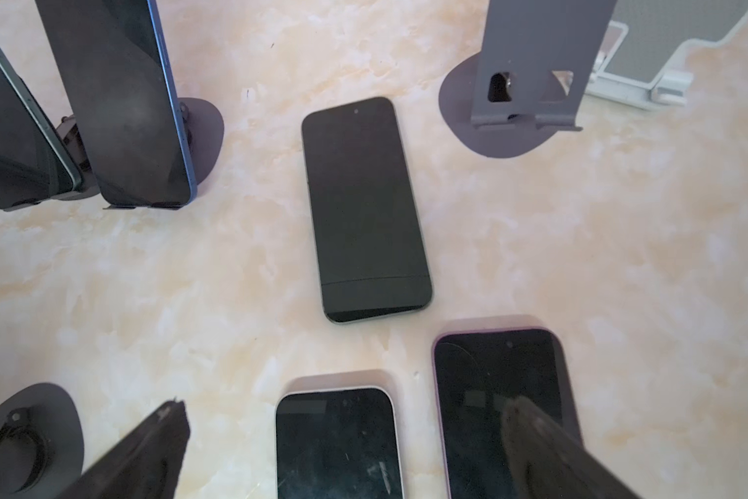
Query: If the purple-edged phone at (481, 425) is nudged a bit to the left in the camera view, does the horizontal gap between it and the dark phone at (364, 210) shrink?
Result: Yes
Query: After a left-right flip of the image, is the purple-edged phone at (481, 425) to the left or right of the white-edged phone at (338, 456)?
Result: Left
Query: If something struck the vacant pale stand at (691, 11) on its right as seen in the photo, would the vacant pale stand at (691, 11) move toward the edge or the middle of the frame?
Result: The middle
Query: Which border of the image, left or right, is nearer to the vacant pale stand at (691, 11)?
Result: Right
